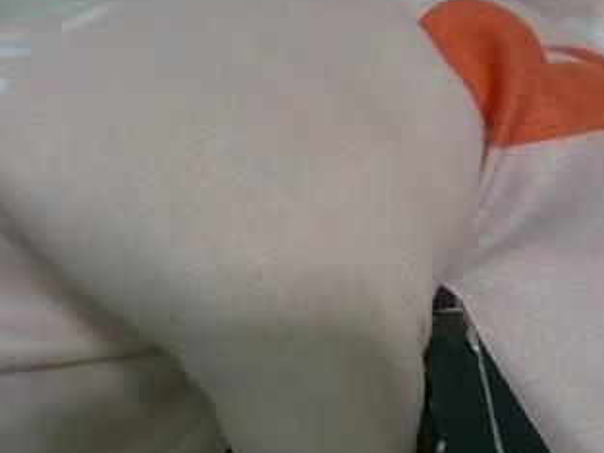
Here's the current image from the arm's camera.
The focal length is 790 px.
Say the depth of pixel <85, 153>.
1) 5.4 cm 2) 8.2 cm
2) 8.2 cm
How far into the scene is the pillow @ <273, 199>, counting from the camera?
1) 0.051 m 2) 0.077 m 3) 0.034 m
2) 0.077 m
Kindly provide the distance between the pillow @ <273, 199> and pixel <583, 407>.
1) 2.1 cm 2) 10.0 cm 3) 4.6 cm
3) 4.6 cm
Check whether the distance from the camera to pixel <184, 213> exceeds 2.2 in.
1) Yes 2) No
1) Yes
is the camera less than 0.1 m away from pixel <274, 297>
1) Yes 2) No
1) Yes
